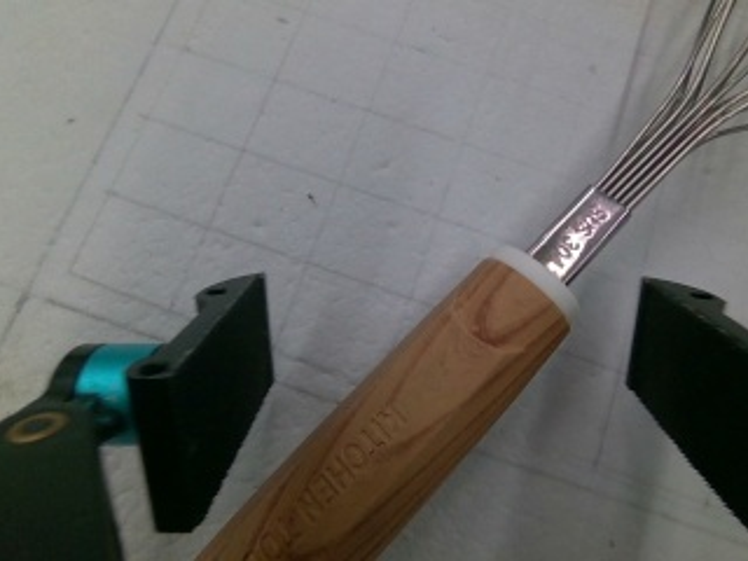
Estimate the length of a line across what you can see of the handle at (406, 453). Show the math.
Actual size ≈ 2.1 cm
Edge pixels: (349, 398), (438, 484)
Size in pixels = √((438 − 349)² + (484 − 398)²) = 124 px
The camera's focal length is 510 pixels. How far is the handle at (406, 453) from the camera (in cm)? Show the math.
Distance from the camera = focal length × actual size / size in pixels = 510 × 2.1 / 124 = 8.6 cm
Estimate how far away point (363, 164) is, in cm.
11.8
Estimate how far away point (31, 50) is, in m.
0.120
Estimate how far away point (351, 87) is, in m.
0.122
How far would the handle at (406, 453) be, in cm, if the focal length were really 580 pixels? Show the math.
Distance from the camera = focal length × actual size / size in pixels = 580 × 2.1 / 124 = 9.8 cm
